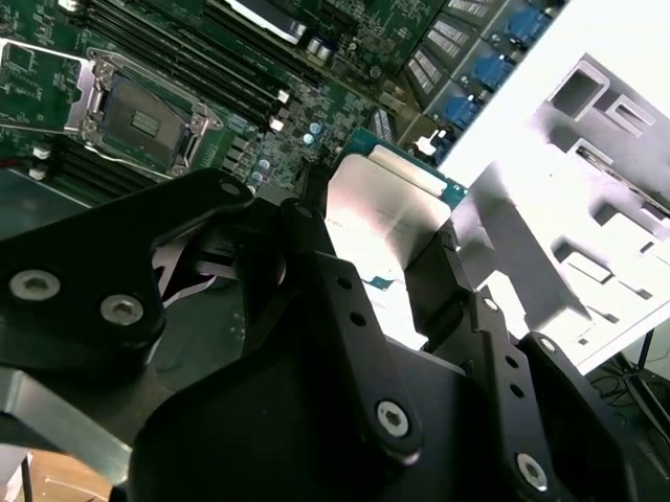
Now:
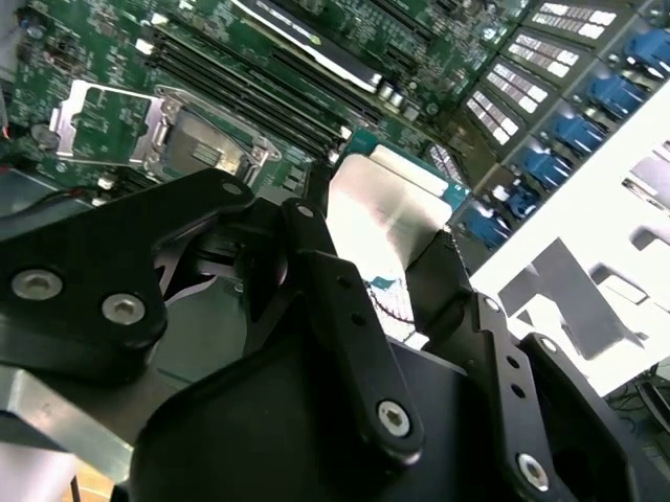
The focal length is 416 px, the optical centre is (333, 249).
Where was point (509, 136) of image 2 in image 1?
[433, 84]
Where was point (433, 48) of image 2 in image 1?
[372, 6]
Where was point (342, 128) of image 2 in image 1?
[281, 91]
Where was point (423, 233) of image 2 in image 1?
moved
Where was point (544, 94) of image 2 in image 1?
[467, 38]
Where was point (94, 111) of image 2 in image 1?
[26, 76]
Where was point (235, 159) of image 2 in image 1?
[175, 128]
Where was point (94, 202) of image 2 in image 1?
[31, 173]
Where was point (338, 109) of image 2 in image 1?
[278, 73]
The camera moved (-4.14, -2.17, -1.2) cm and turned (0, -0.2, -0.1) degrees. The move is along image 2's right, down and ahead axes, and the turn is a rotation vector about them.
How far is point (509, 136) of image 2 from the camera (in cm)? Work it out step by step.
Same point in image 1: (433, 84)
Lens distortion: small
With the camera's turn undone = (433, 84) rotated by (0, 0.2, 0.1) degrees = (435, 84)
Parallax in x = 435 − 509 = -74 px
Pixels from centre = 435 − 333 = 102 px
Depth = (focal length × move right − pixels from centre × move ahead) ÷ parallax = (416 × (-4.14) − 102 × (-1.2)) ÷ (-74) = (-1722.24 − (-122.4)) ÷ (-74) = -1599.84 ÷ (-74) = 21.6 cm
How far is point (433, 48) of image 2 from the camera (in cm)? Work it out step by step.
Same point in image 1: (372, 6)
Lens distortion: small
With the camera's turn undone = (372, 6) rotated by (0, 0.2, 0.1) degrees = (374, 6)
Parallax in x = 374 − 433 = -59 px
Pixels from centre = 374 − 333 = 41 px
Depth = (focal length × move right − pixels from centre × move ahead) ÷ parallax = (416 × (-4.14) − 41 × (-1.2)) ÷ (-59) = (-1722.24 − (-49.2)) ÷ (-59) = -1673.04 ÷ (-59) = 28.4 cm
